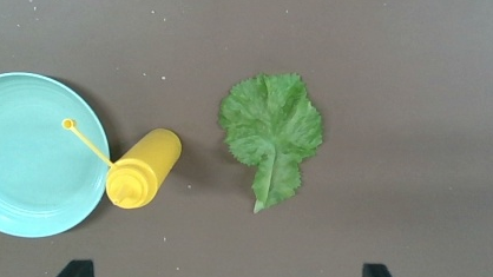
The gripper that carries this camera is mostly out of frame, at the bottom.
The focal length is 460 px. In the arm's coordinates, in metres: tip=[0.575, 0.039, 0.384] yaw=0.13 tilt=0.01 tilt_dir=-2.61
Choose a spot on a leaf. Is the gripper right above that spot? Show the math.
Leaf: at (271, 123)
Going straight down, the gripper lands at: (254, 120)
Gap right in the picture ≈ 0.020 m
Gap up in the picture ≈ -0.004 m
Picture right, in the arm's axes = (cos(yaw), sin(yaw)) = (cos(0.13), sin(0.13)) = (0.992, 0.130)
Picture up, in the arm's axes = (-sin(yaw), cos(yaw)) = (-0.130, 0.992)
Move = gap right × picture right + gap up × picture up = 0.020 × (0.992, 0.130) + (-0.004) × (-0.130, 0.992) = (0.020, -0.001) m
Goal = tip + move = (0.575, 0.039) + (0.020, -0.001) = (0.595, 0.038) m
Length of the move = √(0.020² + (-0.001)²) = 0.02002 m
Lined up (within 0.02 m)? 0.02002 ≥ 0.02, so no
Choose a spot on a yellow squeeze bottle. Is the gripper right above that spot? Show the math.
Yellow squeeze bottle: at (137, 176)
Going straight down, the gripper lands at: (254, 120)
Gap right in the picture ≈ -0.101 m
Gap up in the picture ≈ -0.028 m
Picture right, in the arm's axes = (cos(yaw), sin(yaw)) = (cos(0.13), sin(0.13)) = (0.992, 0.130)
Picture up, in the arm's axes = (-sin(yaw), cos(yaw)) = (-0.130, 0.992)
Move = gap right × picture right + gap up × picture up = -0.101 × (0.992, 0.130) + (-0.028) × (-0.130, 0.992) = (-0.097, -0.041) m
Goal = tip + move = (0.575, 0.039) + (-0.097, -0.041) = (0.478, -0.002) m
Length of the move = √((-0.097)² + (-0.041)²) = 0.105 m
Lined up (within 0.02 m)? 0.105 ≥ 0.02, so no
